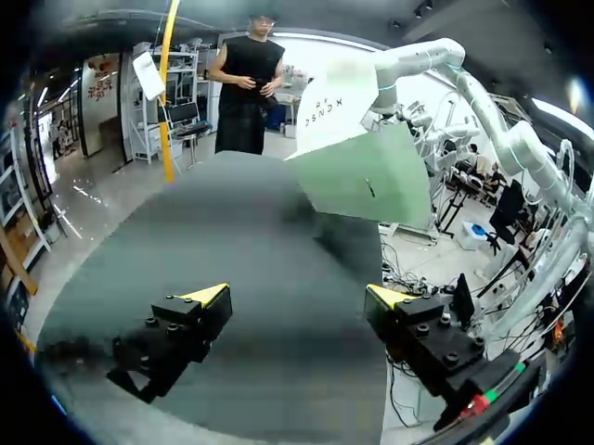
(1) How far away from the viewer does the spot at (276,312) sit?
Solution: around 30.0 cm
(2) How much farther than the spot at (192,74) is the spot at (276,91) from the camera?
Solution: around 172.9 cm
(3) Estimate the camera's range to the spot at (432,285).
Solution: around 131.9 cm
